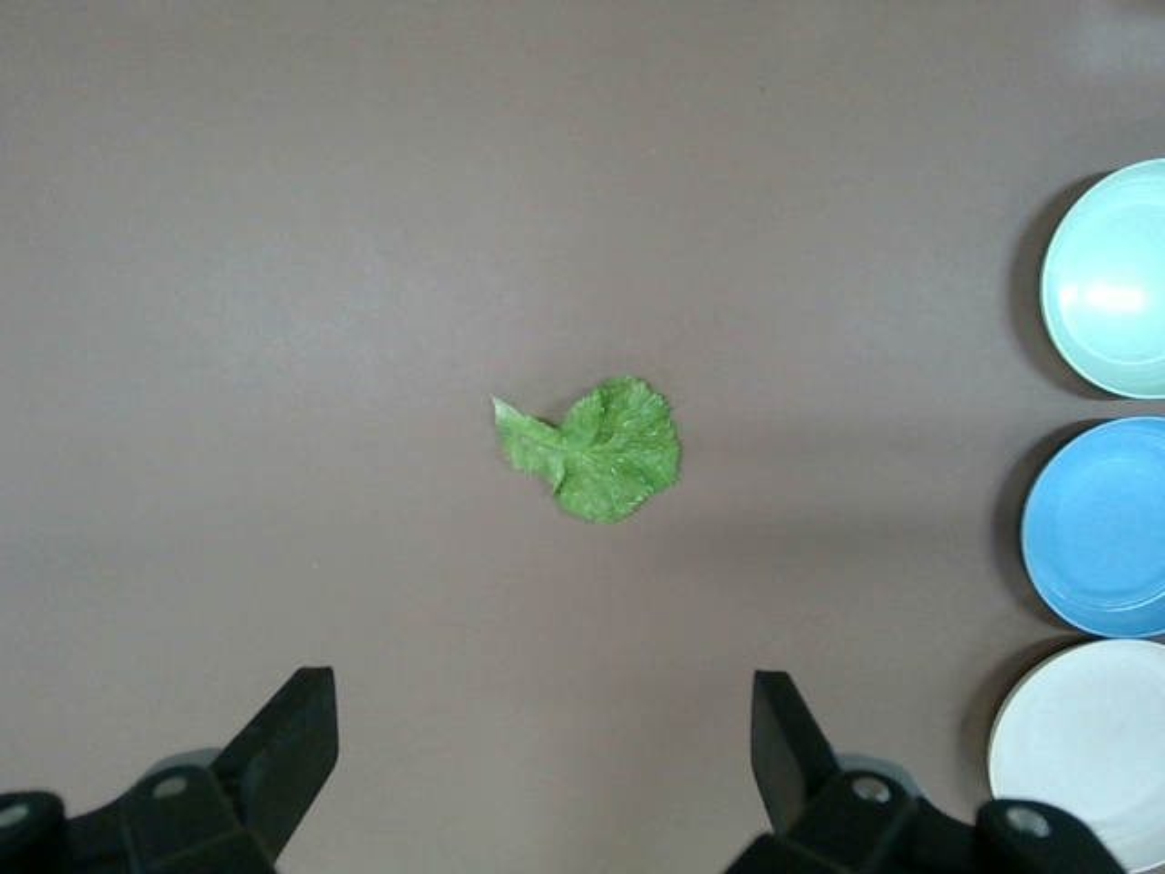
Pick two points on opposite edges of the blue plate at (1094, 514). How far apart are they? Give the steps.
Actual span ≈ 18.2 cm
Edge pixels: (1093, 428), (1093, 632)
Apparent span = 632 - 428 = 204 px
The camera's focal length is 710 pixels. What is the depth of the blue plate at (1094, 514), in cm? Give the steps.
Distance from the camera = focal length × actual span / apparent span = 710 × 18.2 / 204 = 63.3 cm
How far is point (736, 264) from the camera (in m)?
0.607
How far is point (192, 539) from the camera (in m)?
0.629
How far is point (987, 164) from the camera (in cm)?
60.0
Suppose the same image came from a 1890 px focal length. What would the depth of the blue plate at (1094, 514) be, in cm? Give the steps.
Distance from the camera = focal length × actual span / apparent span = 1890 × 18.2 / 204 = 168.6 cm
